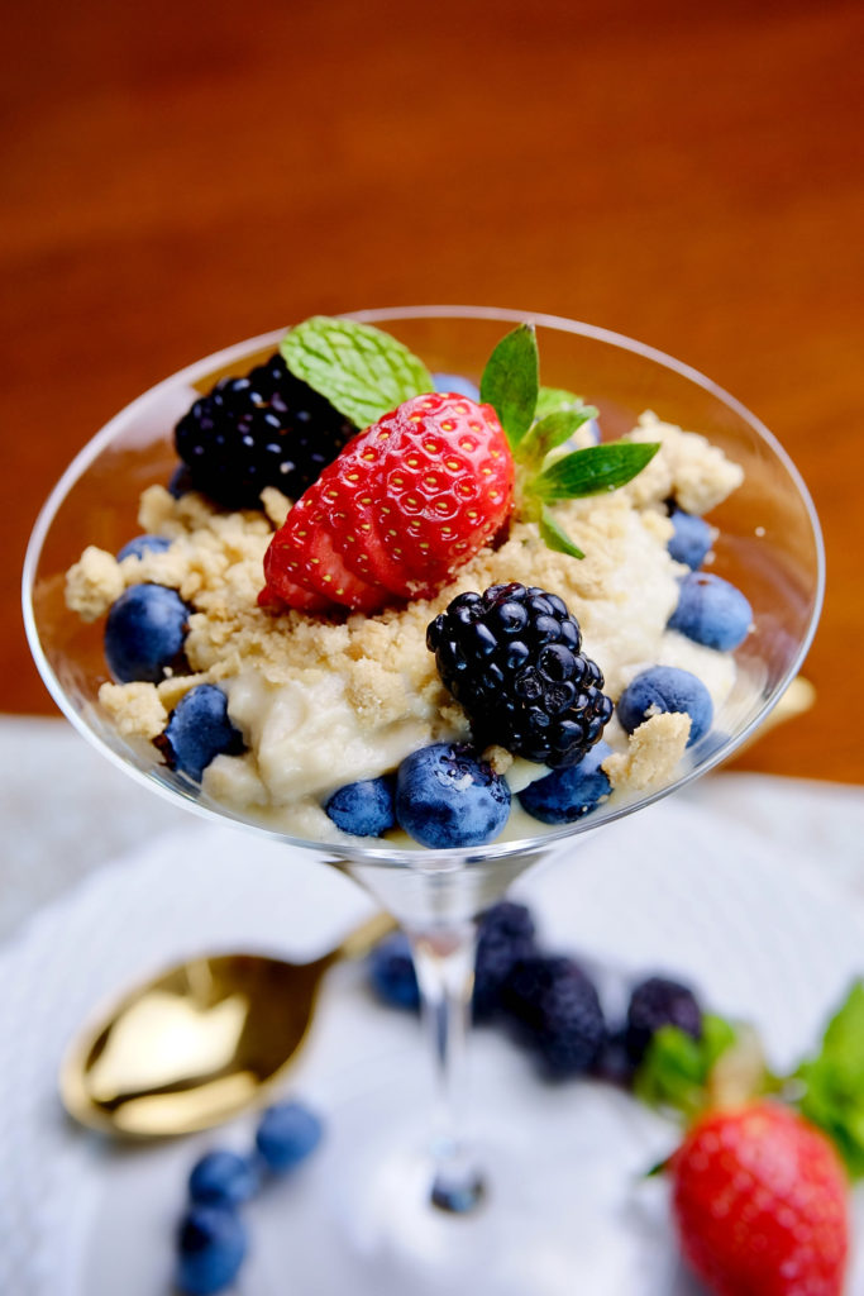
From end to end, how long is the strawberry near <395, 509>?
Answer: 36 millimeters
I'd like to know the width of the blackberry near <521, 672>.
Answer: 17 millimeters
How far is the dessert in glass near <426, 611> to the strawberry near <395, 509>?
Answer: 15 millimeters
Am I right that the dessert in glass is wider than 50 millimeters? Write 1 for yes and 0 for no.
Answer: 1
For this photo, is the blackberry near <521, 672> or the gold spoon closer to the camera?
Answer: The blackberry
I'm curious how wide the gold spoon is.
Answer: 27 millimeters
